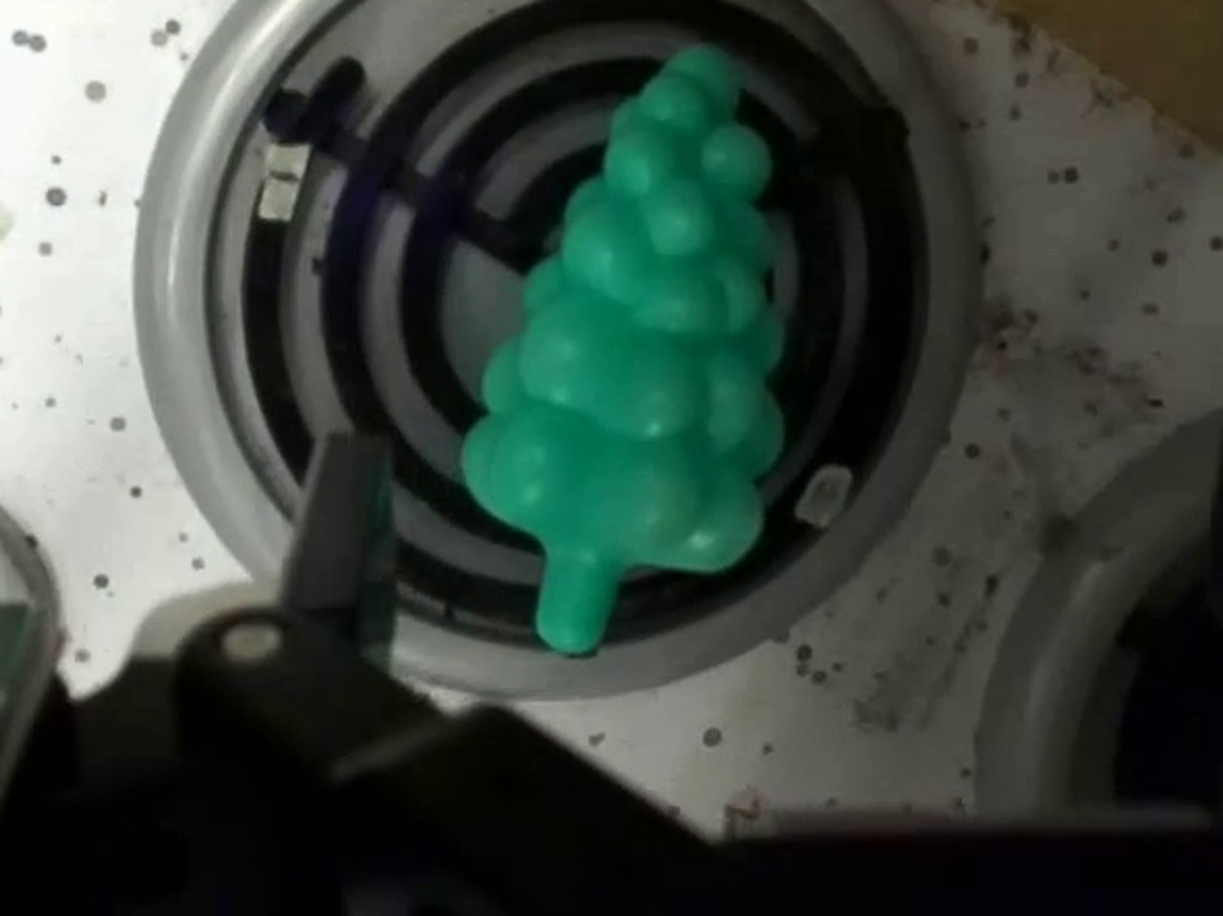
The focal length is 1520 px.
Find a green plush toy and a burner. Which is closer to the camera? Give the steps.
Green plush toy: pixel (624, 440), depth ~ 20.4 cm
Burner: pixel (423, 63), depth ~ 23.6 cm
Depths: 20.4 < 23.6
Closer: green plush toy
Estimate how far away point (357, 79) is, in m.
0.23
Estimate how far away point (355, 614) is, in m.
0.12
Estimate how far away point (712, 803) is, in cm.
27.1
